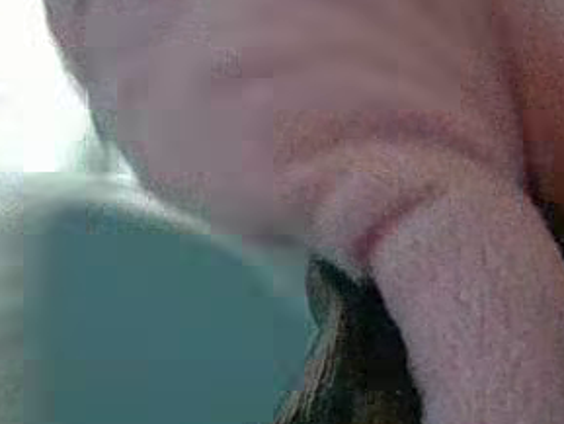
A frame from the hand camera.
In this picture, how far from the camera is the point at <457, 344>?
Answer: 5.9 centimeters
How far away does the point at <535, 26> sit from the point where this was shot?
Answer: 9.3 centimeters
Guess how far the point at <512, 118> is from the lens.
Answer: 8.4 centimeters
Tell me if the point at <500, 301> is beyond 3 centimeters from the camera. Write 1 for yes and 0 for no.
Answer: 1
